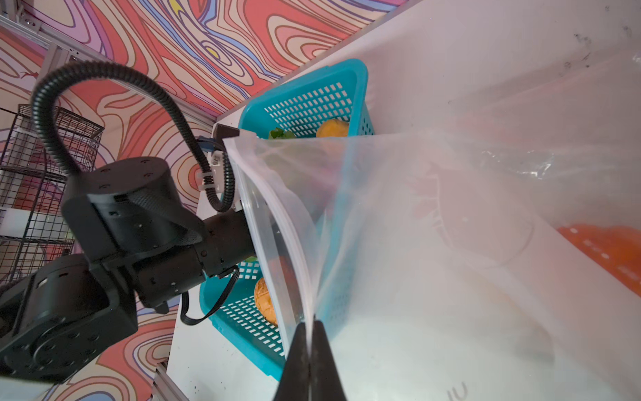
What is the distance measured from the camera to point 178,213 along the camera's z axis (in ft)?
0.60

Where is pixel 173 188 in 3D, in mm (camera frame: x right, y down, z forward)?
(-119, -9, 181)

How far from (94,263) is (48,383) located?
93mm

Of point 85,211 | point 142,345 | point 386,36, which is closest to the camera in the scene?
point 85,211

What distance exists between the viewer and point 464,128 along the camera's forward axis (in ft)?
0.95

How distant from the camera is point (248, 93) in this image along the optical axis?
66.9 centimetres

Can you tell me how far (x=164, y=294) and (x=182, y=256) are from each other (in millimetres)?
34

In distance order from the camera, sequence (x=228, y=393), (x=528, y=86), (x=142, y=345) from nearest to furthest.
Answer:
(x=528, y=86) → (x=228, y=393) → (x=142, y=345)

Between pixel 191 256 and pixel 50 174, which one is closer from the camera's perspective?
pixel 191 256

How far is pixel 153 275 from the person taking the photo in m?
0.19

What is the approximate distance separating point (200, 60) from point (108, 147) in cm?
33.0

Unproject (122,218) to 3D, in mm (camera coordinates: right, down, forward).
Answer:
(-139, 12, 156)

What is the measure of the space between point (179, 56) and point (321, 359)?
72.3 cm

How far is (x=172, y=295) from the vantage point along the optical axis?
0.678 ft

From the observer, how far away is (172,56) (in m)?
0.57

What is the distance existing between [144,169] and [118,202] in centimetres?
3.6

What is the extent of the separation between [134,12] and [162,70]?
15.7 centimetres

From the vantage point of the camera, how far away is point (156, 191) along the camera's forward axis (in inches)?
6.49

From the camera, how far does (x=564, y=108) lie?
238 mm

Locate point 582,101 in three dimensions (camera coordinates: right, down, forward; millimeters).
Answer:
(246, -87, 231)

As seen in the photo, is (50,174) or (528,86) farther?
(50,174)

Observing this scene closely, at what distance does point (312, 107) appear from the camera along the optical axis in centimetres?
36.8

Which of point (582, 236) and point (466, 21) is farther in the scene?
point (466, 21)
